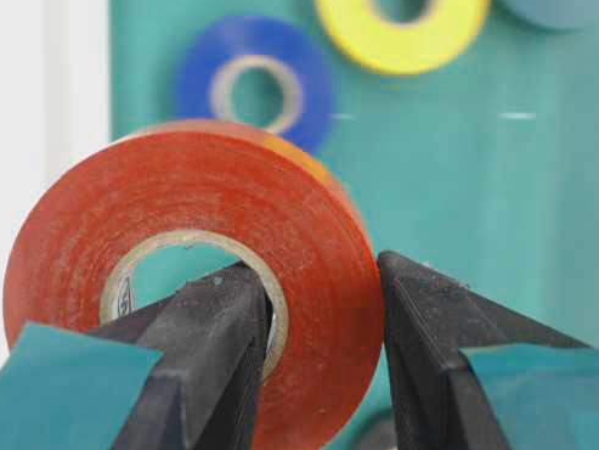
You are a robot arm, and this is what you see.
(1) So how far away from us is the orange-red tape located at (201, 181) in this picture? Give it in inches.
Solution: 5.4 inches
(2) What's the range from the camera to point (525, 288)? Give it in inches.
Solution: 15.6 inches
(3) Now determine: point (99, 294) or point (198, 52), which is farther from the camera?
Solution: point (198, 52)
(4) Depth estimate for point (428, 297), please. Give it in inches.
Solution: 4.5 inches
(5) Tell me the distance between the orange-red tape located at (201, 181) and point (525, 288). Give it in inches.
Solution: 11.6 inches
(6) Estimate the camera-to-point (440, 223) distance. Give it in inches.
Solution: 15.5 inches
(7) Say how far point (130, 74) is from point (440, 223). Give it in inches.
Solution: 6.7 inches
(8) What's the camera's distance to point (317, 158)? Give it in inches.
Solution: 15.3 inches
